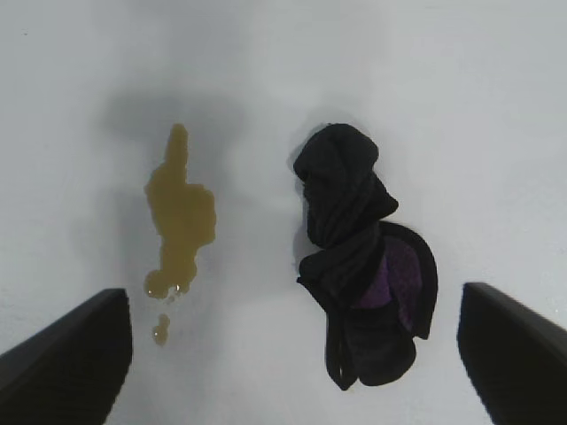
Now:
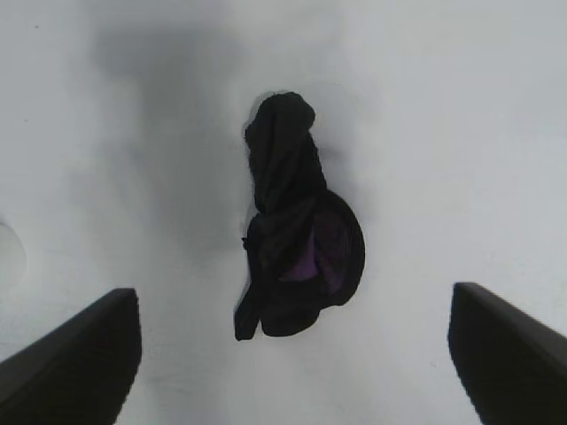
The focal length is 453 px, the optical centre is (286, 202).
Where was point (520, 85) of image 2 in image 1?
[443, 123]
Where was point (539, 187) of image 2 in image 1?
[455, 216]
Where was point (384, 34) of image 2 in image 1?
[328, 68]
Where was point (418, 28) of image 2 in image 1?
[359, 66]
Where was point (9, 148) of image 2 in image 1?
out of view
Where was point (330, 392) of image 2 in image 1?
[243, 408]
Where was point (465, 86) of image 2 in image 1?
[395, 119]
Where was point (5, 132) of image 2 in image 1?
out of view
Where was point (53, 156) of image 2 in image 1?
[7, 148]
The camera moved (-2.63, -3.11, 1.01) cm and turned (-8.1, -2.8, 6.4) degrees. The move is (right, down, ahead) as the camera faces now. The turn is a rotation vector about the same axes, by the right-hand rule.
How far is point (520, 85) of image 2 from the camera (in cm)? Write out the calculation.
In image 1: (443, 123)
Lens distortion: small
Corrected for the turn = (443, 123) rotated by (8.1, 2.8, -6.4) degrees = (461, 33)
Shift in x = 461 - 520 = -59 px
Pixels from centre = 461 - 286 = 175 px
Depth = (focal length × move right - pixels from centre × move ahead) / shift = (453 × (-2.63) - 175 × 1.01) / (-59) = (-1191.39 - 176.75) / (-59) = -1368.14 / (-59) = 23.2 cm
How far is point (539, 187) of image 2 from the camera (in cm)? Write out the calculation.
In image 1: (455, 216)
Lens distortion: small
Corrected for the turn = (455, 216) rotated by (8.1, 2.8, -6.4) degrees = (479, 131)
Shift in x = 479 - 539 = -60 px
Pixels from centre = 479 - 286 = 193 px
Depth = (focal length × move right - pixels from centre × move ahead) / shift = (453 × (-2.63) - 193 × 1.01) / (-60) = (-1191.39 - 194.93) / (-60) = -1386.32 / (-60) = 23.1 cm
